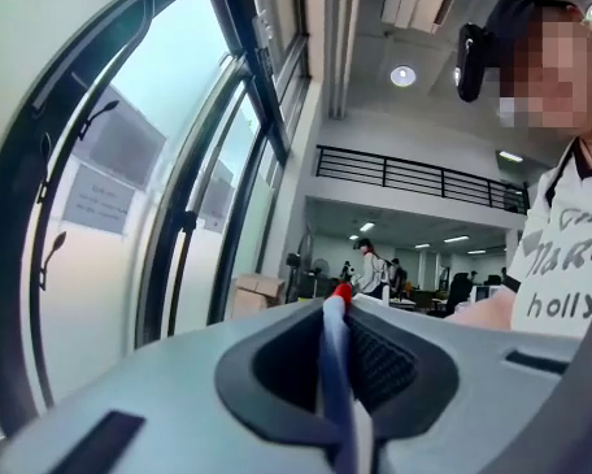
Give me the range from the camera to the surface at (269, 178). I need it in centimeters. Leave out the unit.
266.9
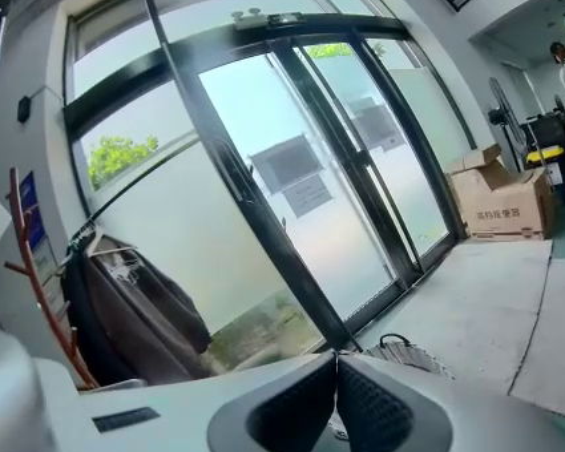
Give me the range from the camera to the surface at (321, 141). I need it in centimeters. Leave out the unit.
145.3
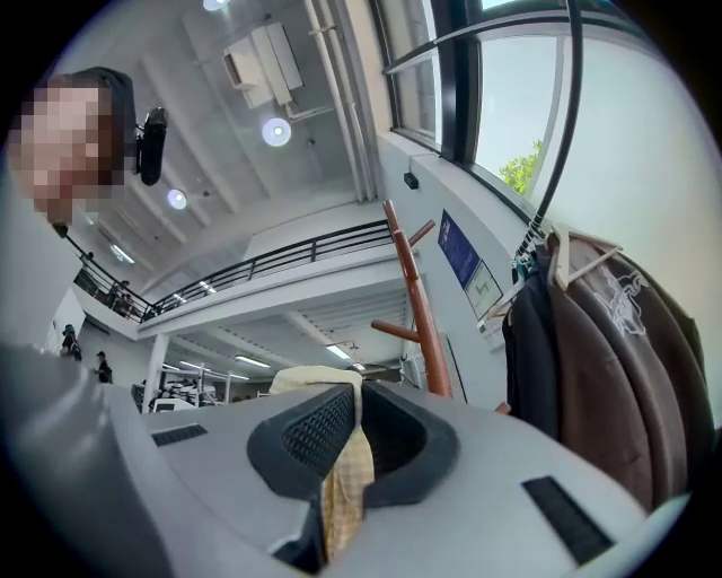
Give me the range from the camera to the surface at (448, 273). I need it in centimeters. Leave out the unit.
121.1
